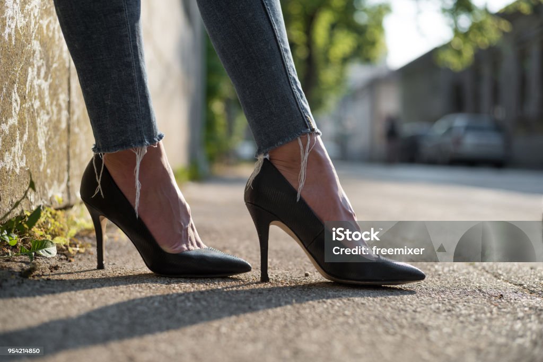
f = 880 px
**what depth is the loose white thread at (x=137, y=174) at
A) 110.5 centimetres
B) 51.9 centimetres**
A

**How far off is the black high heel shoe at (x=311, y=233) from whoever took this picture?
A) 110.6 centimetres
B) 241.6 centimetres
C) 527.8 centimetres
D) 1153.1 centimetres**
A

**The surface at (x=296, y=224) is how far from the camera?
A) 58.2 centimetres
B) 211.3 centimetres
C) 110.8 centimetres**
C

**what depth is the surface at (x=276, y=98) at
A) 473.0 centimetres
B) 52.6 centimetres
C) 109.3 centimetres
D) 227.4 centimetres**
C

